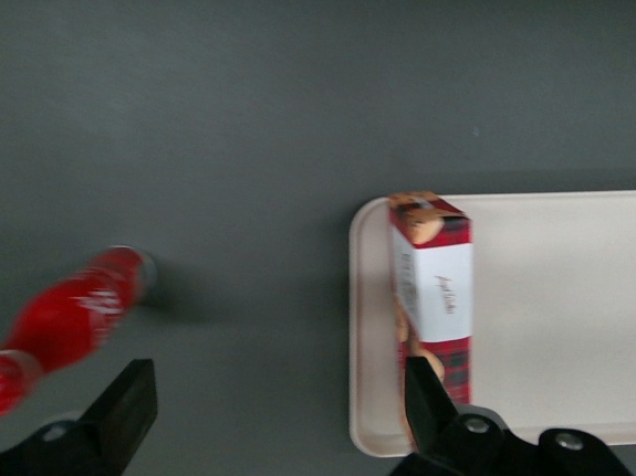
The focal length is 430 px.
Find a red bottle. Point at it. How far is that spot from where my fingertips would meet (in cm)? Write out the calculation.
Where the fingertips would meet: at (276, 359), depth ≈ 16.3 cm
Red bottle: at (63, 327), depth ≈ 26.3 cm
Forward = object depth - fingertip depth = 26.3 - 16.3 = 10.0 cm
Right of the fingertips ≈ -13.9 cm
Down from the fingertips ≈ 1.3 cm
Distance = sqrt(forward^2 + right^2 + down^2) = sqrt(10.0^2 + (-13.9)^2 + 1.3^2) = 17.2 cm
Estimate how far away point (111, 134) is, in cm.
37.1
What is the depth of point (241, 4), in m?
0.357
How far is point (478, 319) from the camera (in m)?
0.421
